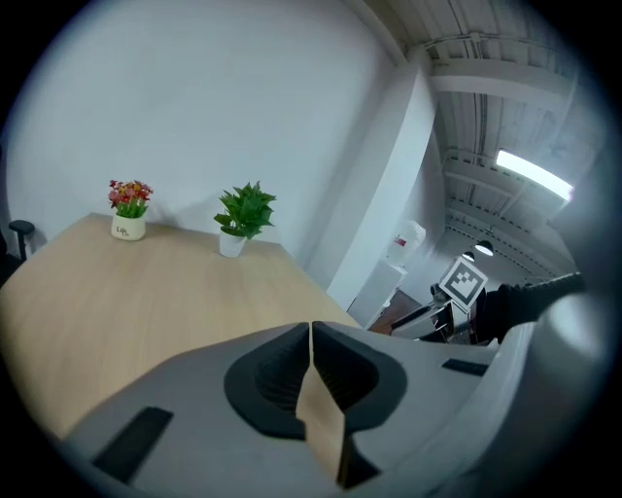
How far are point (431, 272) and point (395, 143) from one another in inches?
338.83

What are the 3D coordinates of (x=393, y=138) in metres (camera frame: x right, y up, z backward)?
(1.054, 1.412, -1.487)

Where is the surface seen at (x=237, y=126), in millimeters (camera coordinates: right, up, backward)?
(-655, 1085, -1011)

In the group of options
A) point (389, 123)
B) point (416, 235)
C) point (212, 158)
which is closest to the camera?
point (212, 158)

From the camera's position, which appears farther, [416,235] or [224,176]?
[416,235]

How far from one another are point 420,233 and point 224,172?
3130 mm

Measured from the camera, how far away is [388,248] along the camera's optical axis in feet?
9.037

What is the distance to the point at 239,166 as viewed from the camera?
1199 mm

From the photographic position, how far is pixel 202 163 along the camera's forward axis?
3.336 feet

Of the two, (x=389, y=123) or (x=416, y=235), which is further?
(x=416, y=235)

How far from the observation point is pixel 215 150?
1.019 meters

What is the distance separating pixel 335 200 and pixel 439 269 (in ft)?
29.044

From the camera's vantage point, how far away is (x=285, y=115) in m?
1.157

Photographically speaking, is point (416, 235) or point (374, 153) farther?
point (416, 235)

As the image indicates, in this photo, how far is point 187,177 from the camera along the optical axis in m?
0.993

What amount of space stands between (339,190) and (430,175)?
388.9 cm

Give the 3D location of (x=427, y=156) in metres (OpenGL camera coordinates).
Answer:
(3.201, 2.547, -3.036)

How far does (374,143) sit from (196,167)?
6.876ft

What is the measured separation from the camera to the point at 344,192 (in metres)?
1.884

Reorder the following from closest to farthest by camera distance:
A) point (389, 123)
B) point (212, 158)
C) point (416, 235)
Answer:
point (212, 158) < point (389, 123) < point (416, 235)

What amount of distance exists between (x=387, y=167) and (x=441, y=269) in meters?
8.730

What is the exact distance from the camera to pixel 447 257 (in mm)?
6699

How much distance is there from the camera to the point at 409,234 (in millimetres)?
2483
